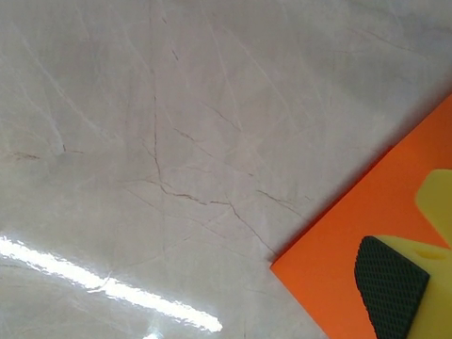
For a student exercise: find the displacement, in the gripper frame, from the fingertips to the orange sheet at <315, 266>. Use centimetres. 7.6 centimeters right, 8.5 centimeters down, 7.3 centimeters forward
